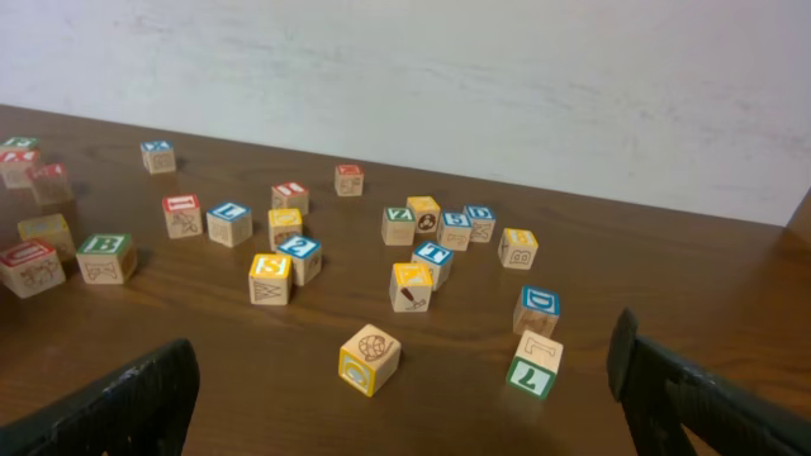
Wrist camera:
gripper opening for the skewed yellow cube located at (370, 350): 1.5 inches
